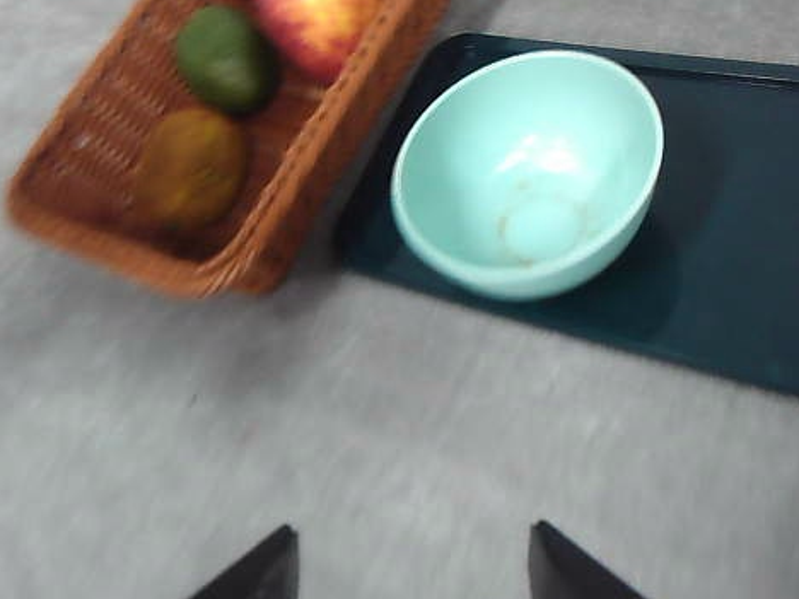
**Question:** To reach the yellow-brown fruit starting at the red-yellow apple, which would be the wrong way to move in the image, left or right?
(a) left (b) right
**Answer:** (b) right

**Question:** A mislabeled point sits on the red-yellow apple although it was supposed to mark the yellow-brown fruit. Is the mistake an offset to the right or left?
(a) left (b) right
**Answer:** (b) right

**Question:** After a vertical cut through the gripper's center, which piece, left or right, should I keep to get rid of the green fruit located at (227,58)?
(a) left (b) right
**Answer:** (b) right

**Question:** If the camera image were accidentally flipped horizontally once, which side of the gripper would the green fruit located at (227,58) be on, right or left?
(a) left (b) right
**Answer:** (b) right

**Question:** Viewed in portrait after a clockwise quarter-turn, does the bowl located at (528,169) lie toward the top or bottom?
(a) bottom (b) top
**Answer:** (a) bottom

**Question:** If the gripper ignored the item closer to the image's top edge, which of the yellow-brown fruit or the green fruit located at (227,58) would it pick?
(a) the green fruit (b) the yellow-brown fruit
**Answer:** (b) the yellow-brown fruit

